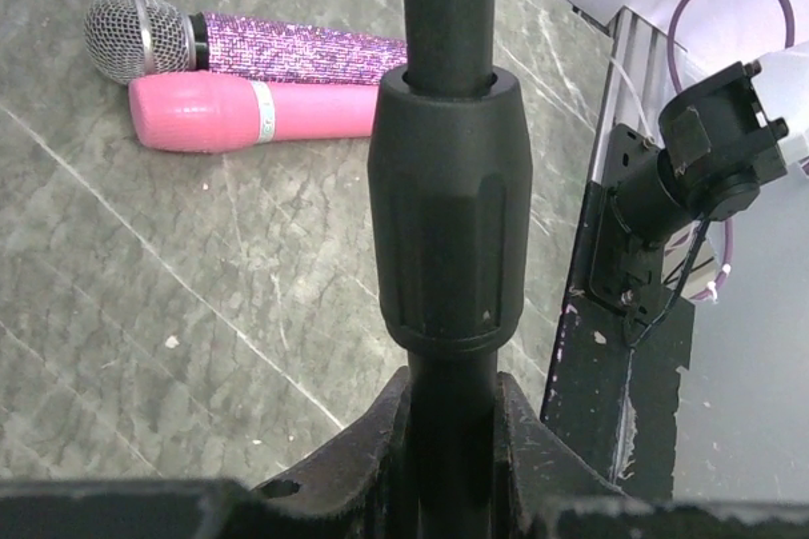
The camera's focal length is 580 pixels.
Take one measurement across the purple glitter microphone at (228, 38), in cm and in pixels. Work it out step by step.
Real span ≈ 17.9 cm
Opposite edges: (85, 38), (384, 38)
Apparent span = 384 − 85 = 299 px
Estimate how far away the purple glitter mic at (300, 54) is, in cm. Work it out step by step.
Real span ≈ 3.6 cm
Opposite edges: (297, 82), (305, 26)
Apparent span = √((305 − 297)² + (82 − 26)²) = 57 px
Distance from the camera = focal length × real span ÷ apparent span = 580 × 3.6 ÷ 57 = 36.6 cm
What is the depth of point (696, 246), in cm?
43.3
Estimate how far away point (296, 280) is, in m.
0.34
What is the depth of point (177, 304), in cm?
30.8
